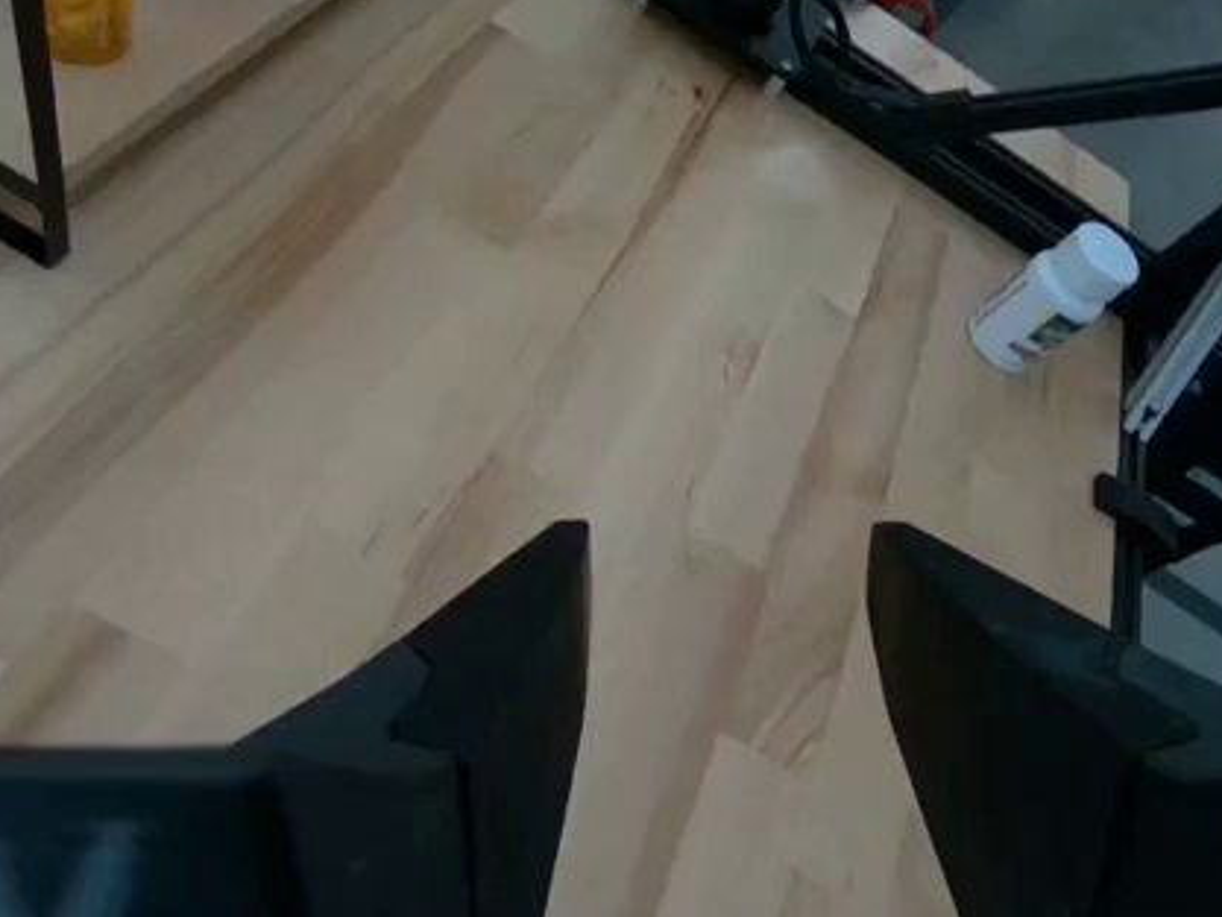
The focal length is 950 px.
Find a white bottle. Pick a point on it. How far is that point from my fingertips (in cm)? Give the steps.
Where the fingertips would meet: pixel (742, 574), depth ~ 11.0 cm
White bottle: pixel (1079, 276), depth ~ 53.8 cm
Forward = object depth - fingertip depth = 53.8 - 11.0 = 42.8 cm
Right of the fingertips ~ 23.2 cm
Down from the fingertips ~ -9.4 cm
Straight-line distance = sqrt(forward**2 + right**2 + down**2) = sqrt(42.8**2 + 23.2**2 + (-9.4)**2) = 49.6 cm
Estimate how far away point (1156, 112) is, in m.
0.580
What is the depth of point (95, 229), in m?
0.388
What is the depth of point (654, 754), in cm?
37.4
